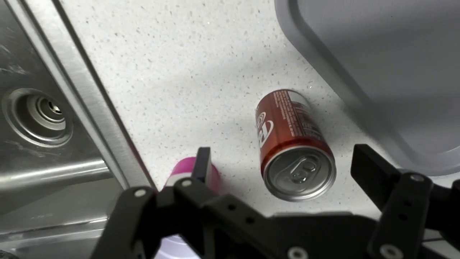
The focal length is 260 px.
Q1. What's the brown dr pepper can's width? [inches] No need to be exact. Just the number.
A1. 2

